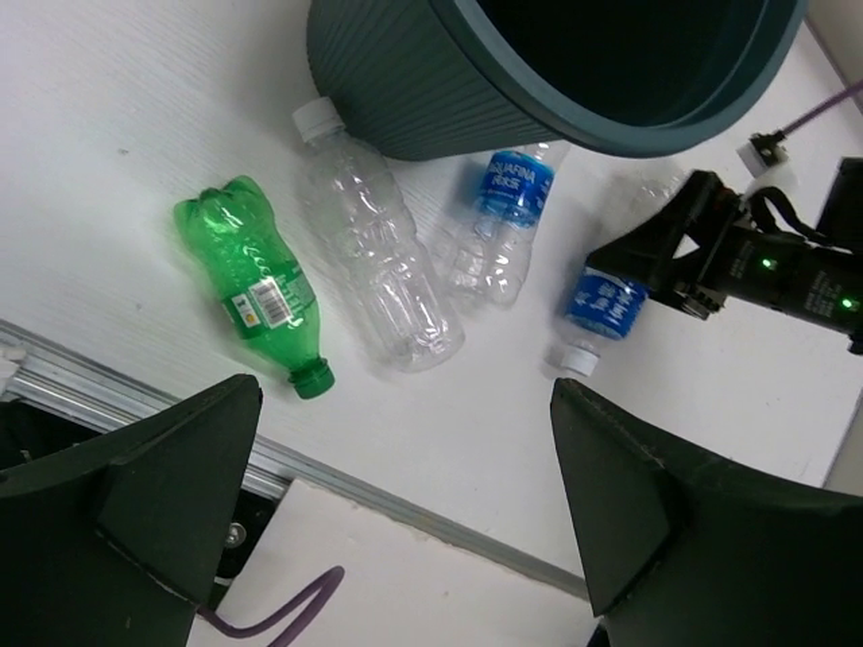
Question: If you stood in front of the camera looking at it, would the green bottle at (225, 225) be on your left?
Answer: No.

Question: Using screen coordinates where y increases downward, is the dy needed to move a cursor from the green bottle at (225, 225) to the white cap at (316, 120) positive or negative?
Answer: Negative.

